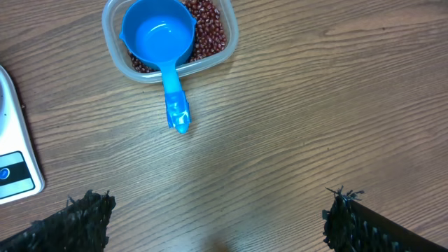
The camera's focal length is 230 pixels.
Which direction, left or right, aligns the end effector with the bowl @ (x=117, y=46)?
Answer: Easy: left.
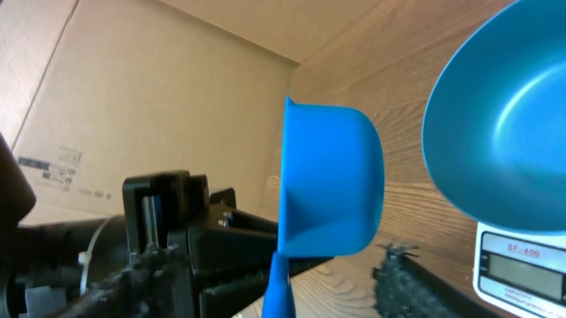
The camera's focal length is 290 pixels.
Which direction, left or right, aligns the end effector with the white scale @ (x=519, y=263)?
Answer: Easy: right.
